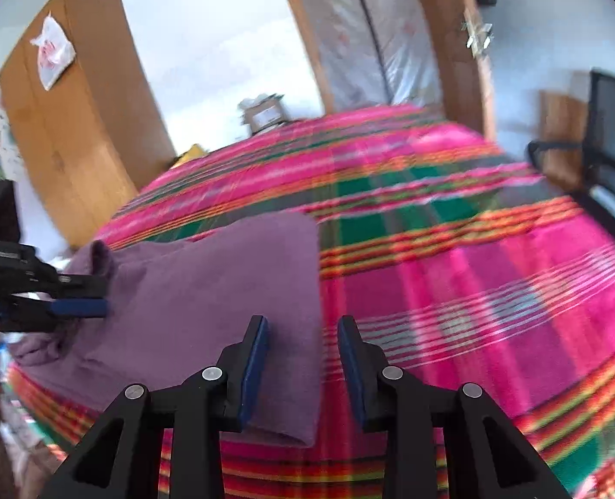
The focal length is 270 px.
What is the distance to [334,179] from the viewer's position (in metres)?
0.294

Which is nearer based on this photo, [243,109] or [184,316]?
[184,316]

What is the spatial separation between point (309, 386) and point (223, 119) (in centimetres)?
160.5

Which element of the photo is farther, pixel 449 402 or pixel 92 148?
pixel 92 148

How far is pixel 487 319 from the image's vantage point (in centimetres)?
11.2

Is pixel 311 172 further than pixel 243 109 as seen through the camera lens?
No

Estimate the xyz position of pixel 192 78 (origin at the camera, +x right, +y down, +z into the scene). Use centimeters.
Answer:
(-67.6, -101.1, 122.4)

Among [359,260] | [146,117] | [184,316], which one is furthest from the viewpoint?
[146,117]

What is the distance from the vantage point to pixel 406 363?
11.1 centimetres

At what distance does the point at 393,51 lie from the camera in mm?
1323

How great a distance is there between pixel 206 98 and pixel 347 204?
4.928 feet

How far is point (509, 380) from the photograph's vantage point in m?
0.083

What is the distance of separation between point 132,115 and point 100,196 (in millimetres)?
468

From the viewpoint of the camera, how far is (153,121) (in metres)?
1.264

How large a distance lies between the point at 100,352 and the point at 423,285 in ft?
0.757

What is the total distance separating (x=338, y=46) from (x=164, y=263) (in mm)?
1758

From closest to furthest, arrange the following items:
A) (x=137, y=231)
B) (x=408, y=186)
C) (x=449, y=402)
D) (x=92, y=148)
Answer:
(x=449, y=402), (x=408, y=186), (x=137, y=231), (x=92, y=148)

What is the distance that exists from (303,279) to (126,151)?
135.3 centimetres

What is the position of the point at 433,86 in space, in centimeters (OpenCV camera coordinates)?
(87.1, -113.5, 144.2)

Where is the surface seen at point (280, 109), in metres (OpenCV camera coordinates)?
(-0.141, -0.743, 1.267)

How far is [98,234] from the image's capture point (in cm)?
47.5

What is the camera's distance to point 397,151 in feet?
1.031

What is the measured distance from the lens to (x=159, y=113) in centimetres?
132.2
